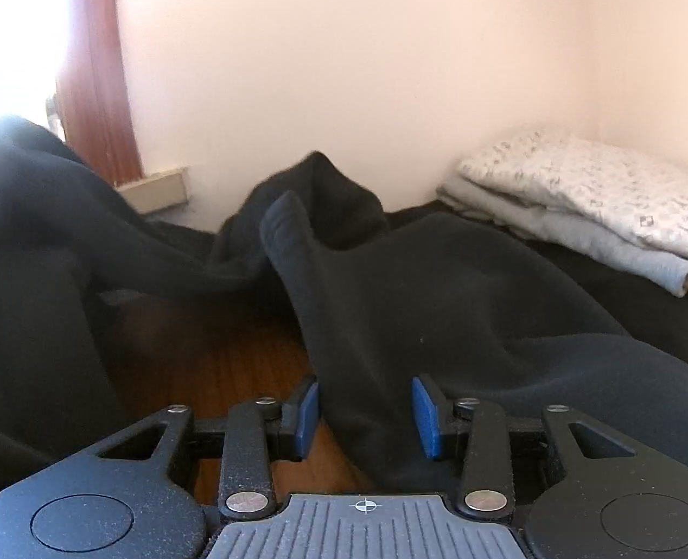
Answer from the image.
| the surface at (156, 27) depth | 29.6 cm. |
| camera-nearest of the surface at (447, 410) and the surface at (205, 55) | The surface at (447, 410). |
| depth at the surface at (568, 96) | 43.2 cm. |
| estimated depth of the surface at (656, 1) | 28.7 cm. |
